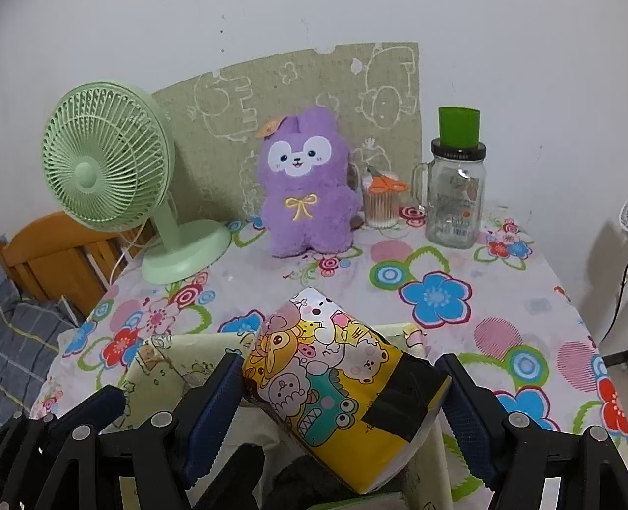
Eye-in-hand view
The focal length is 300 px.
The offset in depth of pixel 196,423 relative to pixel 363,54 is -31 cm.
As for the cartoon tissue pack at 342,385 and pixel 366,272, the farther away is pixel 366,272.
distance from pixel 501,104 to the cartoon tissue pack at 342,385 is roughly 50 cm
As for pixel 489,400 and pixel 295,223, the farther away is pixel 295,223.
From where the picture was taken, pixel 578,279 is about 52 cm away.
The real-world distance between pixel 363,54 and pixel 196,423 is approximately 48 cm.
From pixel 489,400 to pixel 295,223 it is 35 cm.
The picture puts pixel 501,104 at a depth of 38 cm.
